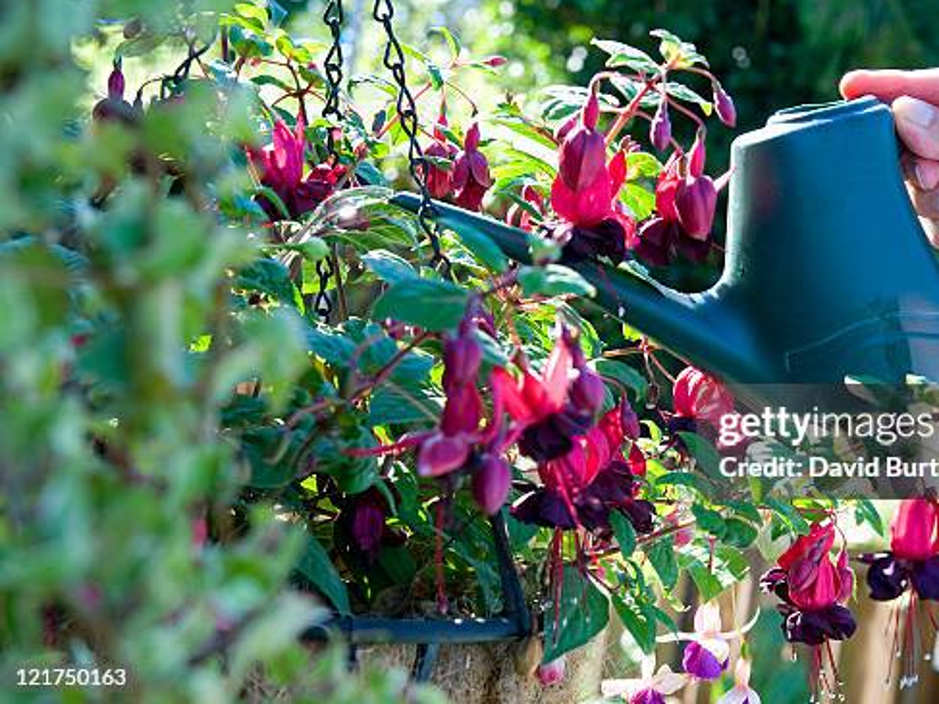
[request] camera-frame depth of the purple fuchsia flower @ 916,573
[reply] About 4.0 feet.
